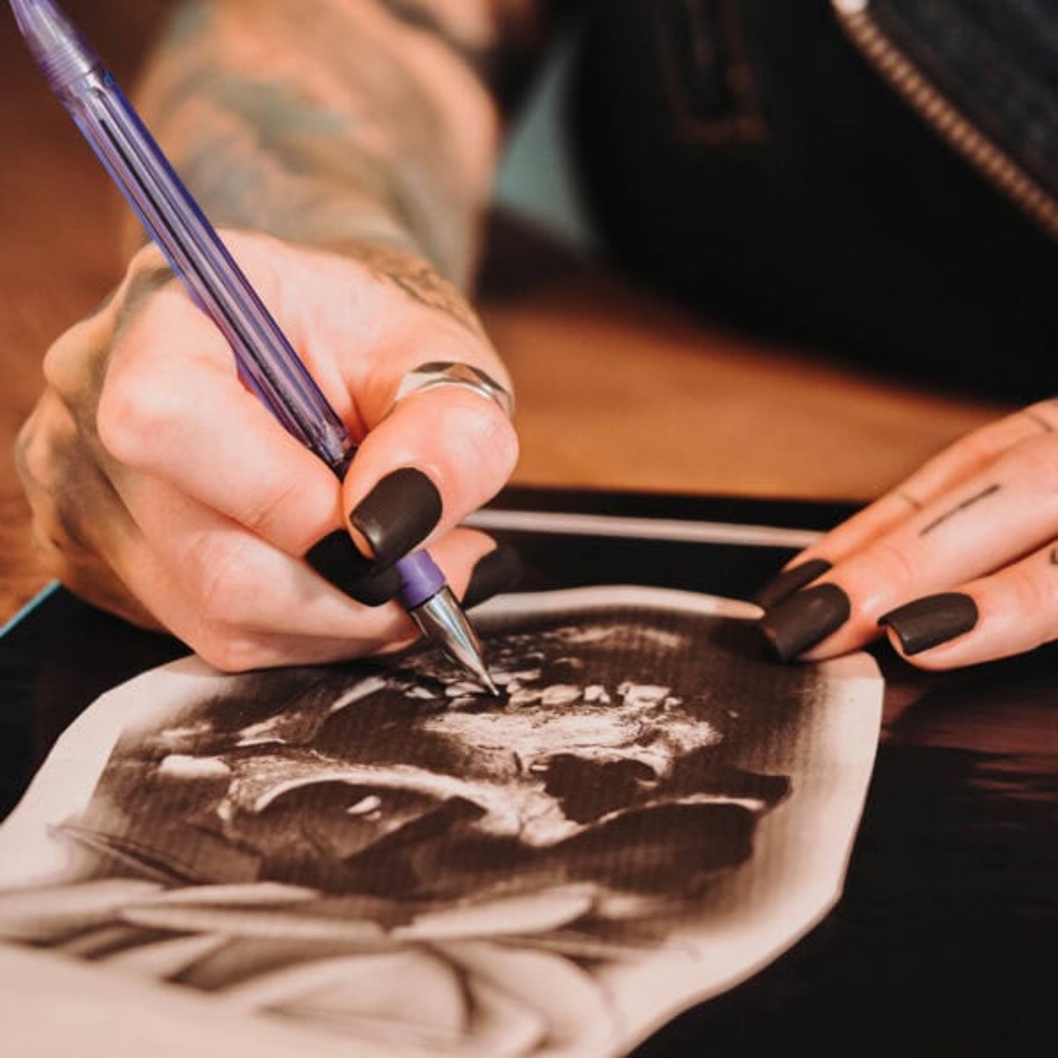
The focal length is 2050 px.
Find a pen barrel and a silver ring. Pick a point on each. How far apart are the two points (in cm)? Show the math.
Pen barrel: pixel (207, 267), depth: about 34.3 cm
Silver ring: pixel (455, 379), depth: about 35.8 cm
Difference in the image plane: about 4.5 cm
Depth difference = 35.8 - 34.3 = 1.5 cm
Straight-line distance = sqrt(difference in the image plane^2 + depth difference^2) = sqrt(4.5^2 + 1.5^2) = 4.7 cm
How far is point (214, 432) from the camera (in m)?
0.334
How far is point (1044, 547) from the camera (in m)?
0.395
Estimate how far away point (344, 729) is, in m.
0.350
